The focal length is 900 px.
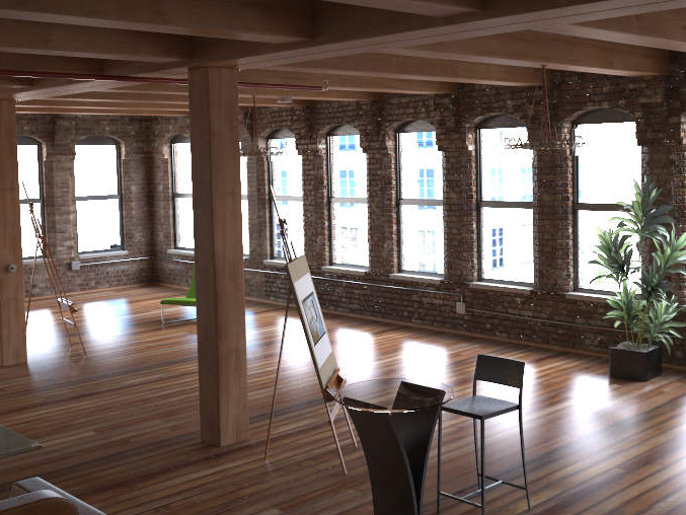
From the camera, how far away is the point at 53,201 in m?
16.0

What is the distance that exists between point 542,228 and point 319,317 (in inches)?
173

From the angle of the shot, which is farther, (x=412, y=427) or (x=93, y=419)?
(x=93, y=419)

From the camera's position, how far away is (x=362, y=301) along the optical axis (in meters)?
13.1

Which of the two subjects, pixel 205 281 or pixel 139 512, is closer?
pixel 139 512

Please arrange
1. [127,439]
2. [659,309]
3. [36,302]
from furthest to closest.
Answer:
1. [36,302]
2. [659,309]
3. [127,439]

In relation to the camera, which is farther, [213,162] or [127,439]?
[127,439]

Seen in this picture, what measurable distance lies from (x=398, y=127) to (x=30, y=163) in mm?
7101

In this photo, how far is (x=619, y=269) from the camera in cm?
902

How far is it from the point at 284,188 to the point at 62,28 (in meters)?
8.32

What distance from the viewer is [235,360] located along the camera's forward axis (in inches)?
296

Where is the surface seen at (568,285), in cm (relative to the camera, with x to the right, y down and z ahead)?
(267, 33, 1052)

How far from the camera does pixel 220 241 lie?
7328 millimetres

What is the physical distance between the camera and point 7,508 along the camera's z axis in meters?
4.35

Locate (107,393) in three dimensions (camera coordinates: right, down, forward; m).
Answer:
(-2.37, 1.37, 9.33)

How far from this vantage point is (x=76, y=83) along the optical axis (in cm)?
853

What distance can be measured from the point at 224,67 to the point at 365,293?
632 cm

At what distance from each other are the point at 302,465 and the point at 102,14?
3685mm

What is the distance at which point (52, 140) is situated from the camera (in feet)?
52.2

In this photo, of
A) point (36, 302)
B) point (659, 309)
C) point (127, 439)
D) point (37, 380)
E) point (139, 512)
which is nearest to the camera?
point (139, 512)

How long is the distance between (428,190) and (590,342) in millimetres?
3194

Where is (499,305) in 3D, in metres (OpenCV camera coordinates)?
(1.96, 0.60, 11.24)

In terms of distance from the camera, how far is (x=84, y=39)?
21.1 feet
